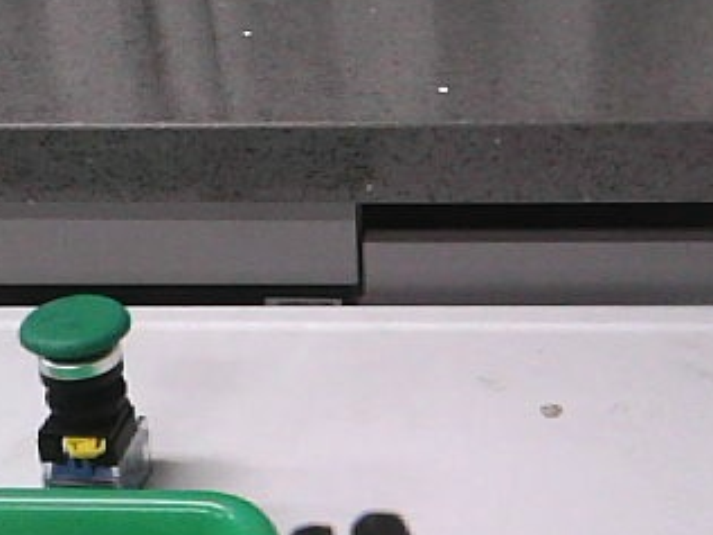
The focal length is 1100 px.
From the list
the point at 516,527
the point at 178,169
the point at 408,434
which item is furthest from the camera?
the point at 178,169

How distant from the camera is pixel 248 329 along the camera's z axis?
1.751 ft

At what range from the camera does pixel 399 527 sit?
108 millimetres

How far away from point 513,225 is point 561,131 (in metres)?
0.06

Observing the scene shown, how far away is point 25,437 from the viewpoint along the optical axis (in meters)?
0.46

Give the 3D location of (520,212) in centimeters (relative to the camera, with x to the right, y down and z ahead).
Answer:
(7.8, -2.6, 52.6)

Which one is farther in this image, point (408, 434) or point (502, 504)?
point (408, 434)

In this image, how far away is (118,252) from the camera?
553mm

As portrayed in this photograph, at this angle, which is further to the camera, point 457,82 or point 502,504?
point 457,82

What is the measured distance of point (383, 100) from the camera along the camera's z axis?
527 mm

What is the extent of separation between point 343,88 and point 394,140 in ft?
0.20

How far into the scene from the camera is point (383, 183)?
1.665 feet

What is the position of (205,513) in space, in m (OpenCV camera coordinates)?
(-0.051, 0.083, 0.368)

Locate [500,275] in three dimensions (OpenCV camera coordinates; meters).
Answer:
(0.071, 0.004, 0.542)

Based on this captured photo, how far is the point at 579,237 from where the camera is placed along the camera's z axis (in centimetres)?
52.8

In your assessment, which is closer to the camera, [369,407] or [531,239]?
[369,407]

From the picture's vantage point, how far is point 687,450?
0.43 meters

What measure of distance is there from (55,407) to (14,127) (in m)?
0.17

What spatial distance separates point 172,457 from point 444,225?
177mm

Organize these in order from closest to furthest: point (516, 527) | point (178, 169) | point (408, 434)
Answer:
point (516, 527), point (408, 434), point (178, 169)

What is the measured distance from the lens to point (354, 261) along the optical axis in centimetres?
54.7

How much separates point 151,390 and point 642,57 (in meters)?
0.30

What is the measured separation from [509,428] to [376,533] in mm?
348
